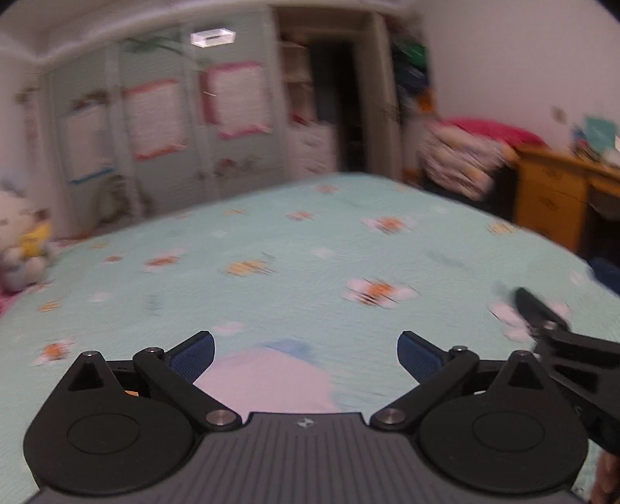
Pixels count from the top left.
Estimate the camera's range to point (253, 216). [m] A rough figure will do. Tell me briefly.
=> Point (253, 216) has a depth from the camera of 1.10 metres.
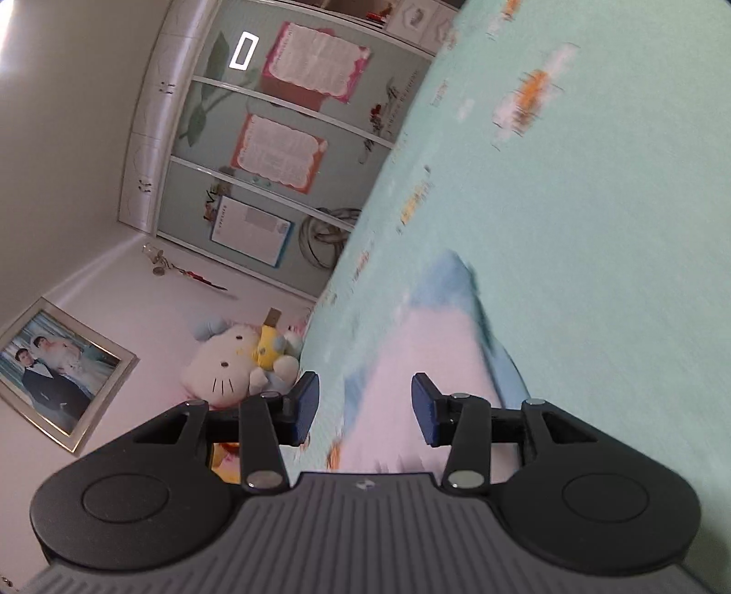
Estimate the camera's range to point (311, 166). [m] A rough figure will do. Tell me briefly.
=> Point (311, 166) has a depth from the camera of 2.17 metres.
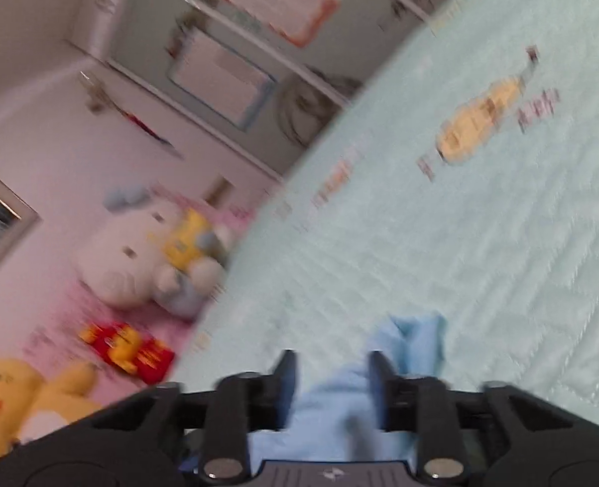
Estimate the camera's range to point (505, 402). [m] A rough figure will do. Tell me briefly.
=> Point (505, 402) has a depth from the camera of 0.06 metres.
